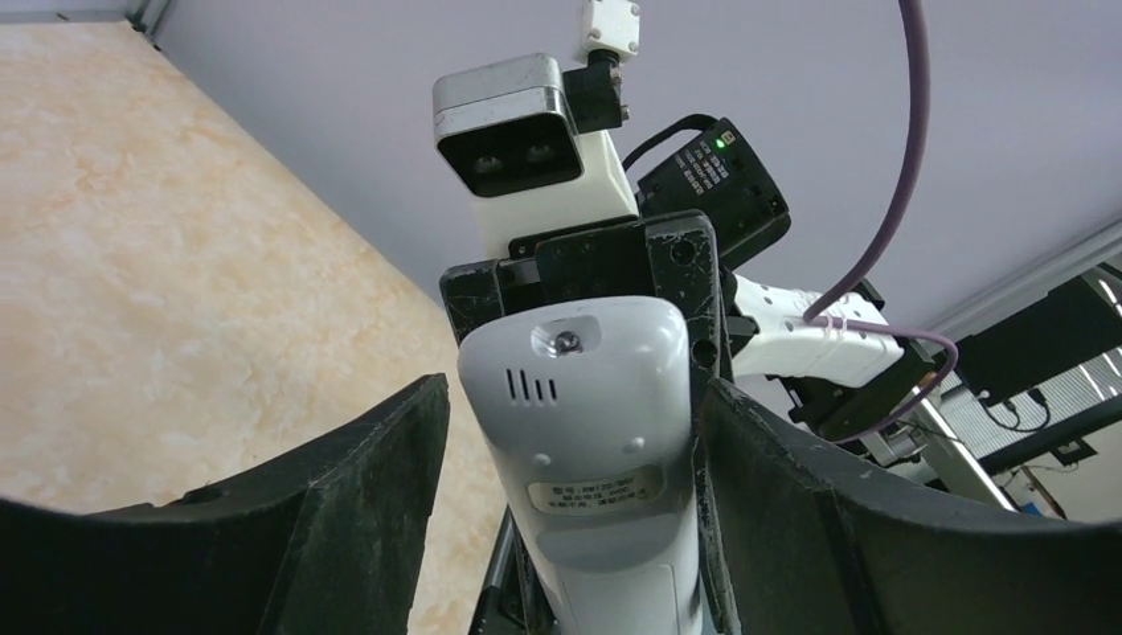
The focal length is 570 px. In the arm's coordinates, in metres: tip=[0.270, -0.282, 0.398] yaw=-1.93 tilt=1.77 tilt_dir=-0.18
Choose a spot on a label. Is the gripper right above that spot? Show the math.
Label: at (621, 492)
Where the gripper would land: below the image
Gap right in the image ≈ 0.005 m
Gap up in the image ≈ -0.036 m (measured in the arm's xy plane; from this camera angle, the point appears above the landing spot)
Image right, in the arm's axes = (cos(yaw), sin(yaw)) = (cos(-1.93), sin(-1.93)) = (-0.352, -0.936)
Image up, in the arm's axes = (-sin(yaw), cos(yaw)) = (0.936, -0.352)
Move = gap right × image right + gap up × image up = 0.005 × (-0.352, -0.936) + (-0.036) × (0.936, -0.352) = (-0.035, 0.008) m
New position = tip + move = (0.270, -0.282) + (-0.035, 0.008) = (0.235, -0.274) m
Length of the move = √((-0.035)² + 0.008²) = 0.036 m
Lined up (within 0.02 m)? 0.036 ≥ 0.02, so no
